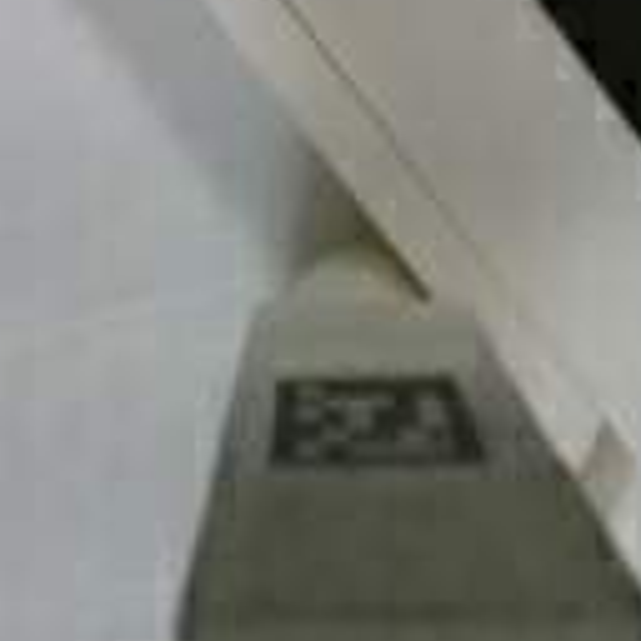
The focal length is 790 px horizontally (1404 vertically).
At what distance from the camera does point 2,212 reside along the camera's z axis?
13.8cm

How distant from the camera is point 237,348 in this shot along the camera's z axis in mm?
139

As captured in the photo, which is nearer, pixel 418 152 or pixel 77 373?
pixel 418 152

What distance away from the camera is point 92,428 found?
0.141m

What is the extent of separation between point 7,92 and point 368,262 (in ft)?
0.209

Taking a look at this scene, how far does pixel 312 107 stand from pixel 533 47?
3.1 centimetres

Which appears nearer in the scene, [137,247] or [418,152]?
[418,152]

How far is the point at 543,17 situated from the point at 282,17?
36mm

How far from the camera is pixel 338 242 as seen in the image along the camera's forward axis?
13.6cm

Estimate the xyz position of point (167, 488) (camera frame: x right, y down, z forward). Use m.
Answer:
(-0.027, 0.017, 0.142)

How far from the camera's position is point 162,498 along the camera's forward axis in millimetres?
142

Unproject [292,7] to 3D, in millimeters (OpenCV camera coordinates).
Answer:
(-4, -24, 109)

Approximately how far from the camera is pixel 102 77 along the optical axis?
13.5 centimetres

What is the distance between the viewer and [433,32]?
0.109 metres

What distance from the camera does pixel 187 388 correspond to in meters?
0.140

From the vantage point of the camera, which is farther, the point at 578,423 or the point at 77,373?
the point at 77,373

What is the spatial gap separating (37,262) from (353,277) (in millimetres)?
56
